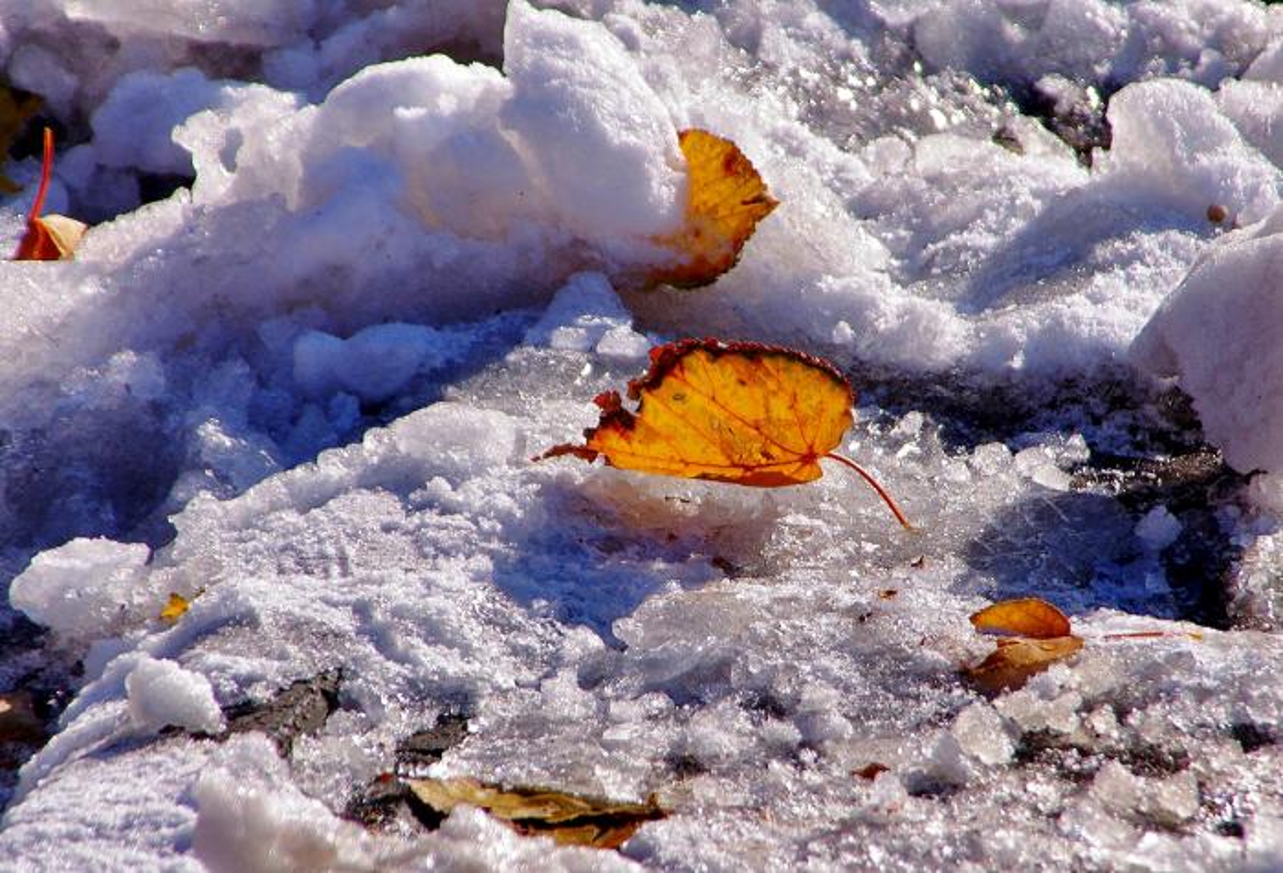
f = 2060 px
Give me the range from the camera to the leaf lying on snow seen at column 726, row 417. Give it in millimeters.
around 475 millimeters
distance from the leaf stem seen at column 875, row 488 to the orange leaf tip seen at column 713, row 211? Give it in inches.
around 4 inches
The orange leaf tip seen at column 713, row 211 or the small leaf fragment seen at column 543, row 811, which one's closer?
the small leaf fragment
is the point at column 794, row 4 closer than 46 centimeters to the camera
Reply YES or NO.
NO
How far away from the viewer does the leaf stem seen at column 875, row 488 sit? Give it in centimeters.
around 49 centimeters
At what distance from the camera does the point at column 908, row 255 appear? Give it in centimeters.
around 59 centimeters
